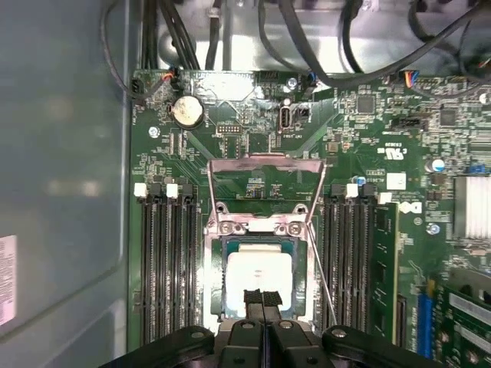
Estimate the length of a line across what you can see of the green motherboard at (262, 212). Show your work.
Actual span ≈ 23.5 cm
Edge pixels: (129, 208), (473, 219)
Span in pixels = √((473 - 129)² + (219 - 208)²) = 344 px
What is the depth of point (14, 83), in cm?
10.7
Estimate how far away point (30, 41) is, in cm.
11.4
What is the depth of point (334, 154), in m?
0.212
